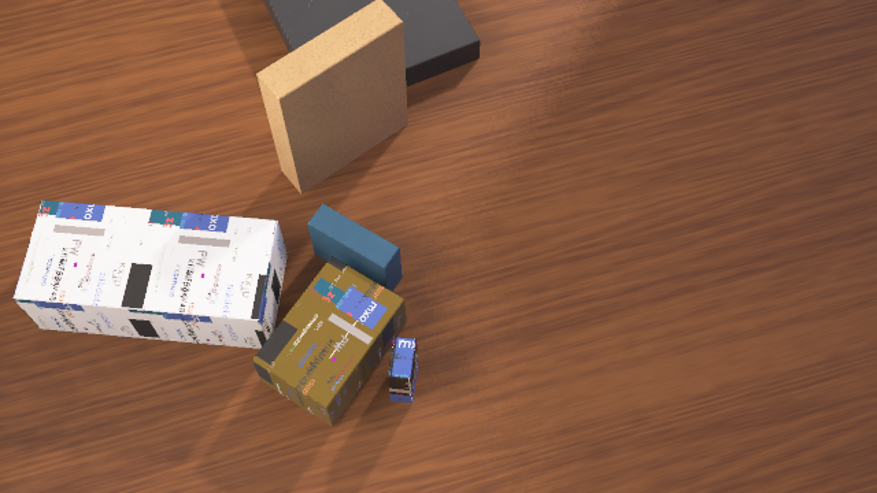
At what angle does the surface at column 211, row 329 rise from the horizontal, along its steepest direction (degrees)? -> 90
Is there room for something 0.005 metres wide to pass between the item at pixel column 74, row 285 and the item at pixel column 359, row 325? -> yes
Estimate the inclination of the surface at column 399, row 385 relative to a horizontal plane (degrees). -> 90
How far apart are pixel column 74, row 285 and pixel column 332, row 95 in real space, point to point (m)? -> 0.233
